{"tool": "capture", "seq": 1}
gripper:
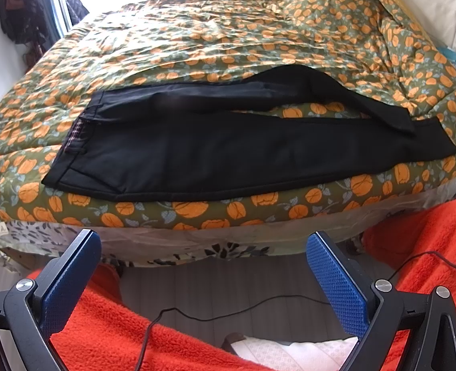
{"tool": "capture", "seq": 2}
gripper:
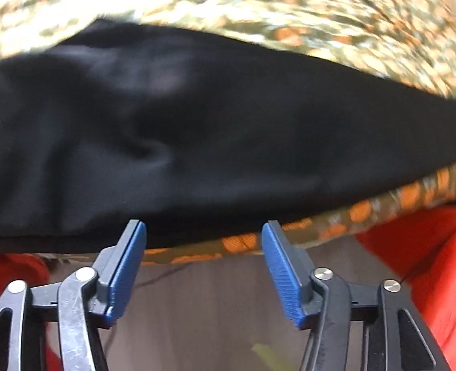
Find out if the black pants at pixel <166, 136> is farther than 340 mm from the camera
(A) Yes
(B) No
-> (B) No
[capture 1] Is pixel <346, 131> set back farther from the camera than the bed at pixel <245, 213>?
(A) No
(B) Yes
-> (B) Yes
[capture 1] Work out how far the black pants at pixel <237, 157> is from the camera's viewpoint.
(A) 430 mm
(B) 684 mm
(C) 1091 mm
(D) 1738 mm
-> (A) 430 mm
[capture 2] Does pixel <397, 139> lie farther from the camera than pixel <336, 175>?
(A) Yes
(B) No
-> (A) Yes
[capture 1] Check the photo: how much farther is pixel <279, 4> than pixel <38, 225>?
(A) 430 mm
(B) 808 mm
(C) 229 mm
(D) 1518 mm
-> (B) 808 mm
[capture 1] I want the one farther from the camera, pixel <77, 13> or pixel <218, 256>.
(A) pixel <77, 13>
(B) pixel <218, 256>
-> (A) pixel <77, 13>
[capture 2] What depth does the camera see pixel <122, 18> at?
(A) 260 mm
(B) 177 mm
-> (A) 260 mm
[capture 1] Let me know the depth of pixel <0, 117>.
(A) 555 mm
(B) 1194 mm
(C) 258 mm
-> (A) 555 mm
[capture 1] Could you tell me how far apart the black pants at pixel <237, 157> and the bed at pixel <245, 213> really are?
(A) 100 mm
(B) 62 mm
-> (A) 100 mm
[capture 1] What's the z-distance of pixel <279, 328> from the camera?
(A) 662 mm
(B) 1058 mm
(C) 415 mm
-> (A) 662 mm
